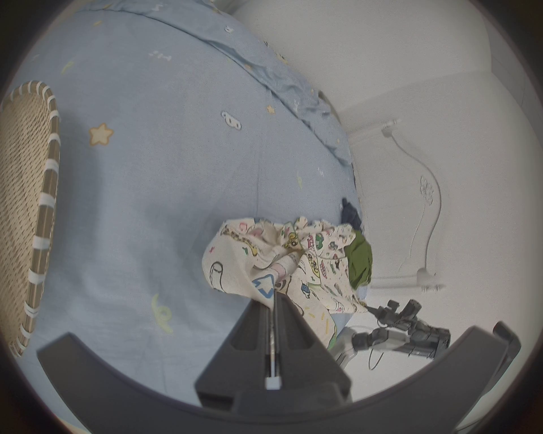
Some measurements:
- Distance of the surface at column 373, row 124 from the lens? I need it in inches. A rough figure will do.
- 43in
- Distance of the surface at column 204, row 186 from the lens? I need it in inches. A rough figure will do.
- 8in
- Distance of the surface at column 165, row 173 from the lens? I need it in inches. A rough figure will do.
- 6in
- Distance of the surface at column 360, row 191 from the lens? I need it in inches. A rough figure will do.
- 44in
- Distance of the surface at column 351, row 114 from the lens? I need it in inches. A rough figure will do.
- 52in
- Distance of the surface at column 198, row 286 from the lens? I need it in inches. A rough figure will do.
- 7in
